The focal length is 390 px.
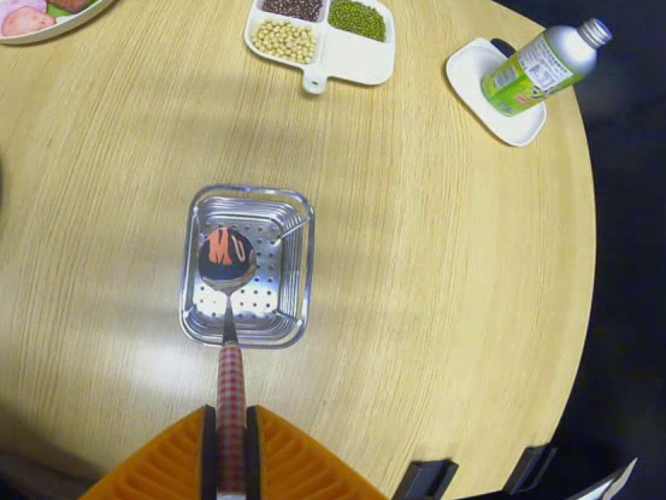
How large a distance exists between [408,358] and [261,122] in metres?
0.273

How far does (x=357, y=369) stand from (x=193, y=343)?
140 mm

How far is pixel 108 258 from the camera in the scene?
11.16 inches

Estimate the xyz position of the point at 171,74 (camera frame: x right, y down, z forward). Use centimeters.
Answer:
(-14.3, -19.4, 31.7)

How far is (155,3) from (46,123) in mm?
204

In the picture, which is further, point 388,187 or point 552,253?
point 552,253

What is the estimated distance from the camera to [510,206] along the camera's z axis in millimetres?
387

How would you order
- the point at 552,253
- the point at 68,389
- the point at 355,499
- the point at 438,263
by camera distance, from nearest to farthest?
the point at 355,499 → the point at 68,389 → the point at 438,263 → the point at 552,253

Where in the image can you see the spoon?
[229, 331]

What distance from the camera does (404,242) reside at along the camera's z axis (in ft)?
1.145

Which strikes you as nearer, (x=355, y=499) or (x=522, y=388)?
(x=355, y=499)

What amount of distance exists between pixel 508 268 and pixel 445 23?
34.1cm

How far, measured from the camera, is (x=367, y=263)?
1.109ft

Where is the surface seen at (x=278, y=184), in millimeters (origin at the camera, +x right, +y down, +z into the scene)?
(-44, -63, 327)

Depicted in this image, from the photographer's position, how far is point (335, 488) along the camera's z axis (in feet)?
0.283

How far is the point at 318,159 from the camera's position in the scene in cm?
33.9

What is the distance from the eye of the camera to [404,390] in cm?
33.5

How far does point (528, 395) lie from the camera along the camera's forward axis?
373 millimetres
